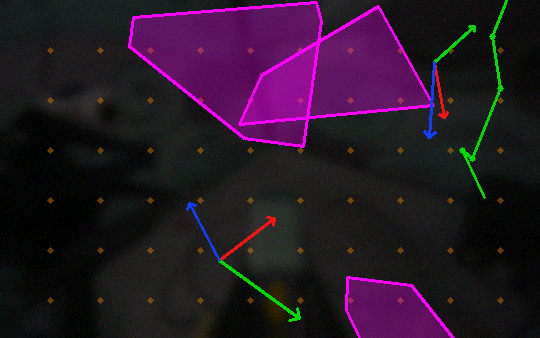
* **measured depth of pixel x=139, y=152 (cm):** 13
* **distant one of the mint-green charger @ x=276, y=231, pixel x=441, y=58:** pixel x=441, y=58
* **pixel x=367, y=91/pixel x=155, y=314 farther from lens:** pixel x=367, y=91
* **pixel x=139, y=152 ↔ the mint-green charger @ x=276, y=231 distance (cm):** 11
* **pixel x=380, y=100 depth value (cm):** 50
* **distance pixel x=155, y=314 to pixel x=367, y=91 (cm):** 70
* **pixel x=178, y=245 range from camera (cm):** 52
